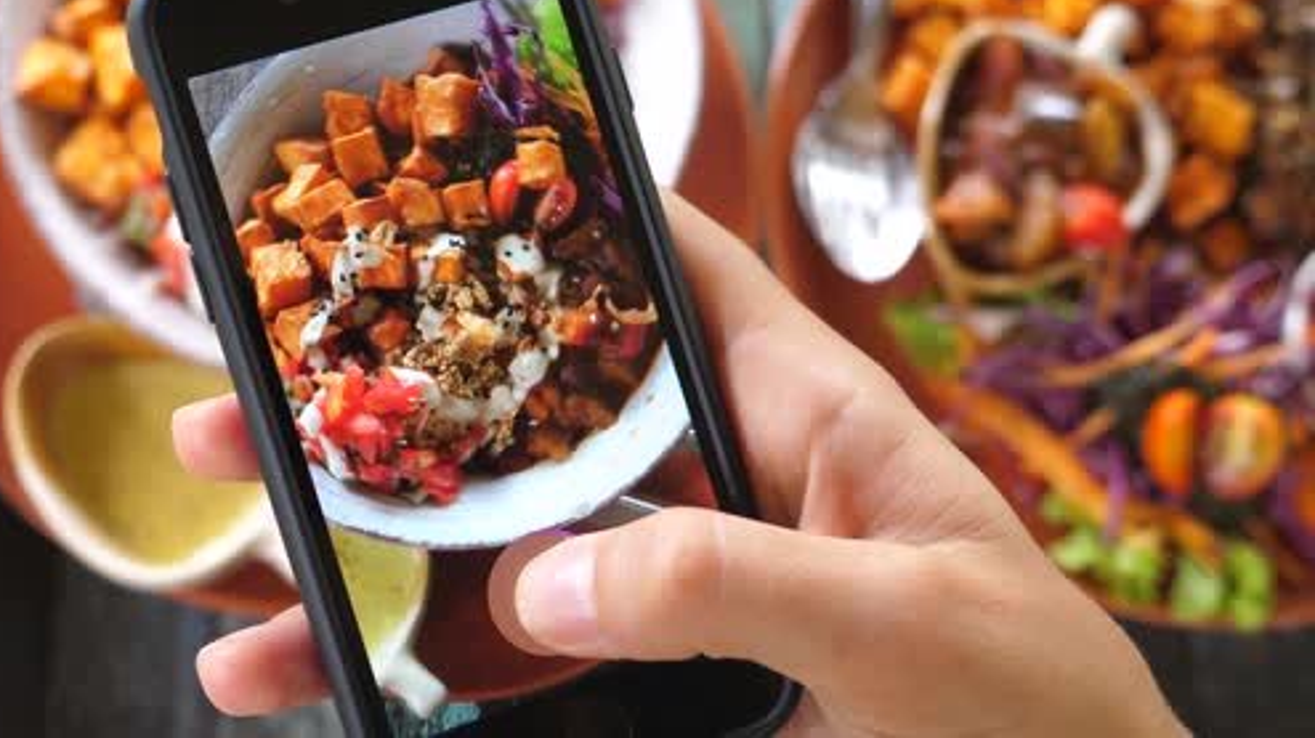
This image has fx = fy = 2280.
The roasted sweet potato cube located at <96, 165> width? 1.6 centimetres
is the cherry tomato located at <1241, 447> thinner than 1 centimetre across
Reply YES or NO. NO
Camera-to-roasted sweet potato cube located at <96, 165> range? 50.1 centimetres
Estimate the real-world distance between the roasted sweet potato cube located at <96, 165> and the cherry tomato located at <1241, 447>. 27.1 centimetres
